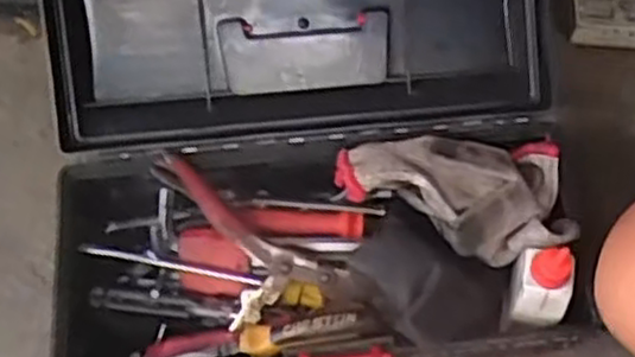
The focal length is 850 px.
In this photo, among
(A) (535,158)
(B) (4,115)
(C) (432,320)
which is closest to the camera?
(C) (432,320)

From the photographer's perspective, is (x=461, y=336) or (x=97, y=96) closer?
(x=461, y=336)

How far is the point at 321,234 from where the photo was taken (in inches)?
26.28

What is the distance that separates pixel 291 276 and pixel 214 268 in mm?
63

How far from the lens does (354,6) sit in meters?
0.697

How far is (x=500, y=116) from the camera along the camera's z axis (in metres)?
0.653

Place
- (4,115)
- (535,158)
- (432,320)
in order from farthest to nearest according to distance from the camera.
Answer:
(4,115) → (535,158) → (432,320)

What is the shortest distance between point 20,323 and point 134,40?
0.237 metres

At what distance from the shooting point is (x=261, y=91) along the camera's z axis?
68.7 cm

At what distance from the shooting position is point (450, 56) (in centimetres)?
68.7

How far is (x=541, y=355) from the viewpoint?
0.656m

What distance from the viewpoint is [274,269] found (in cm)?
63.3

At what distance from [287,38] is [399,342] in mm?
258

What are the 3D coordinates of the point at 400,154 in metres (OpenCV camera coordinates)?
(0.060, -0.017, 0.606)

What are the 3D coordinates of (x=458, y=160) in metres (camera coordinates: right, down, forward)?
(0.101, -0.013, 0.602)

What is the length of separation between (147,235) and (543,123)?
1.039 ft

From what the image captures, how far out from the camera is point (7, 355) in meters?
0.688

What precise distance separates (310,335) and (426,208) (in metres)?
0.122

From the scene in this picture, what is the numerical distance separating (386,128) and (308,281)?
0.132 meters

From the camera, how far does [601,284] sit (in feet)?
1.585

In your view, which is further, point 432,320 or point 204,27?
point 204,27

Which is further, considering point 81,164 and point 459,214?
point 81,164

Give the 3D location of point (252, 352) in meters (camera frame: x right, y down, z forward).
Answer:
(-0.043, 0.117, 0.588)
